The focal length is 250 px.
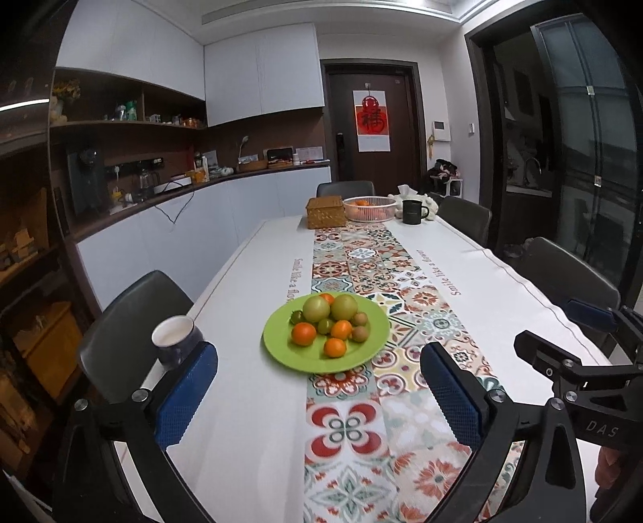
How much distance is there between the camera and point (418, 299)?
0.497m

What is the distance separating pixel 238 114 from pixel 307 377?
2.082 metres

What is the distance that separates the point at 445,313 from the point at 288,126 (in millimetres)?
2158

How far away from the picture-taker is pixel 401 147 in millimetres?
2206

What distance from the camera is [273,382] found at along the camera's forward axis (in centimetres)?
34.2

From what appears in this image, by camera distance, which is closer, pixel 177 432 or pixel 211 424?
pixel 177 432

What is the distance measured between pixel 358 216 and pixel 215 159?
5.875 feet

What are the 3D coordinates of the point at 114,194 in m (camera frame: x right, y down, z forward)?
(-1.178, -0.454, 1.010)

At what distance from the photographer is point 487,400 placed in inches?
2.49

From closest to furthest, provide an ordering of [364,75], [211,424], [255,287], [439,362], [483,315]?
[439,362], [211,424], [483,315], [255,287], [364,75]

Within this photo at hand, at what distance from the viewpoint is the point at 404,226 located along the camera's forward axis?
97.4cm

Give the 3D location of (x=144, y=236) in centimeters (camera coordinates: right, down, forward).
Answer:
(-80.7, -17.1, 93.0)

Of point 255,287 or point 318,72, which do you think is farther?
point 318,72

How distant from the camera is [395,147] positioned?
220.7 centimetres

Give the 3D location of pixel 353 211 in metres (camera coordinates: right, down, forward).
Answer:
(0.153, -0.277, 1.072)

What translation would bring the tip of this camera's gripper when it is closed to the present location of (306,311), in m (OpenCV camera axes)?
(-0.021, 0.031, 0.298)

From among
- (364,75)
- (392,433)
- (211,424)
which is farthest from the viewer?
(364,75)

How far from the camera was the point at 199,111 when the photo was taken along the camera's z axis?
5.657 ft

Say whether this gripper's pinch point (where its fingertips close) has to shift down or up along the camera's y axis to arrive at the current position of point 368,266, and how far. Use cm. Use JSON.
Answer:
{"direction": "up", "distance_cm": 5.3}

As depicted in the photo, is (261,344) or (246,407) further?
(261,344)

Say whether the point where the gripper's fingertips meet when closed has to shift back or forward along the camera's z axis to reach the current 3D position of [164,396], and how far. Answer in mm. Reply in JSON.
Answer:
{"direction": "back", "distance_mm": 64}

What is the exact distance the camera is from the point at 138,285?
473mm

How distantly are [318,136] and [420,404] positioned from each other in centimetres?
225.8

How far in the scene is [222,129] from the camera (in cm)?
195.5

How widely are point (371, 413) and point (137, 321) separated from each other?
48.8 cm

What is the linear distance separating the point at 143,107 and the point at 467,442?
5.870ft

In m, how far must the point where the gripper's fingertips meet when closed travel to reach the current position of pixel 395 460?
0.213
